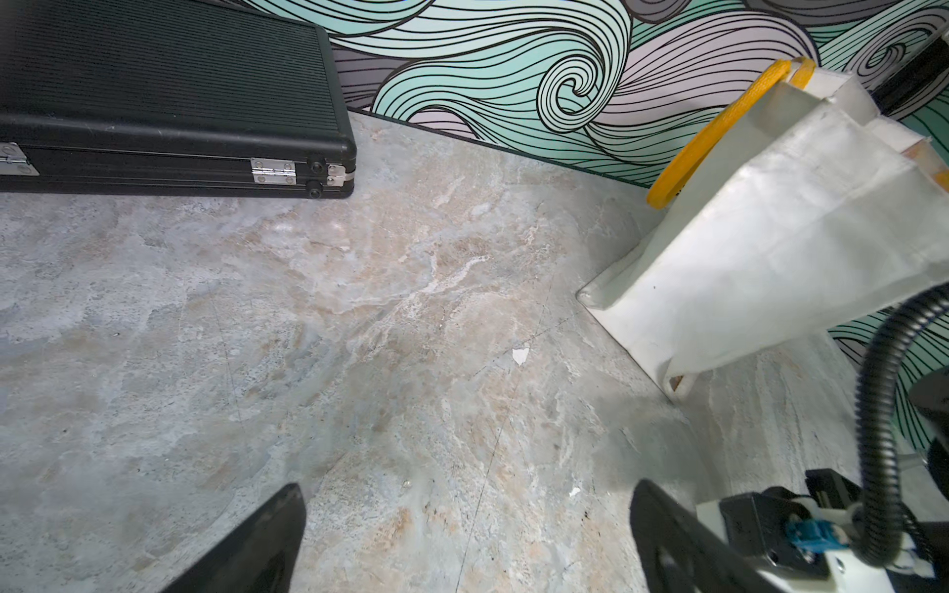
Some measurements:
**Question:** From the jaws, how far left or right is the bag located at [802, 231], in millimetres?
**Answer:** 249 millimetres to the right

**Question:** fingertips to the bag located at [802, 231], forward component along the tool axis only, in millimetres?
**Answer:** 181 millimetres

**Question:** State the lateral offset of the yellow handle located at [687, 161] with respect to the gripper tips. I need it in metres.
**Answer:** 0.204 metres to the right

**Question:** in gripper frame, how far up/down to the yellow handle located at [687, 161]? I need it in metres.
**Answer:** 0.058 metres up

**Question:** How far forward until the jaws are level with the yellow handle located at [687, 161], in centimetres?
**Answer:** 26.9 centimetres

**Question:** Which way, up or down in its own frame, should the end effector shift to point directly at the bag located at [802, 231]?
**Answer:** up

